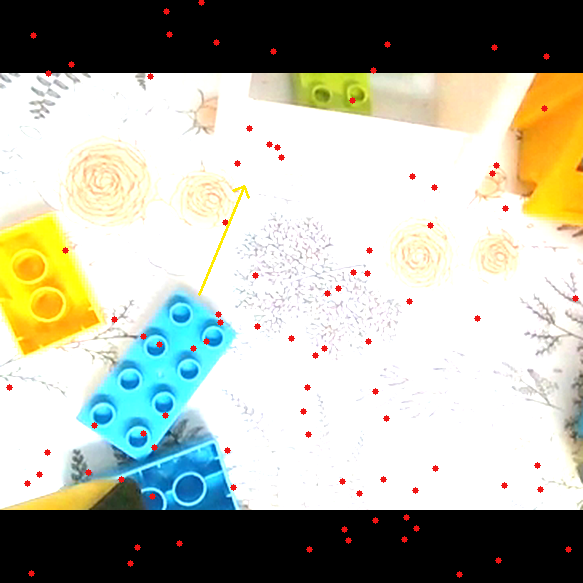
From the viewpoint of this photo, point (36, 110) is 11 inches away.
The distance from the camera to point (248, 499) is 11 inches.
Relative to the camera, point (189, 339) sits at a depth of 10 inches.
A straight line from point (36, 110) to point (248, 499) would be 7 inches long.
